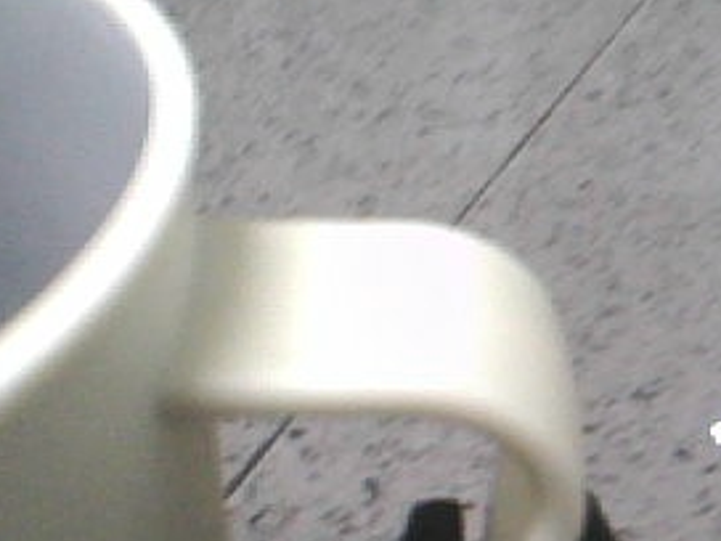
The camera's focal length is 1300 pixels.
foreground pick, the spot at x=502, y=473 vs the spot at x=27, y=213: spot at x=502, y=473
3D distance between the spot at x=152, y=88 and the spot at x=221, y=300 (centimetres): 1.4
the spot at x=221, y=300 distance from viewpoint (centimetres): 8.5
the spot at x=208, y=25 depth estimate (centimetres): 31.9
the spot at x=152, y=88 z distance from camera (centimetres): 8.6
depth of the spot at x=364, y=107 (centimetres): 28.8
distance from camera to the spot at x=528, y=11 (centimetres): 32.4
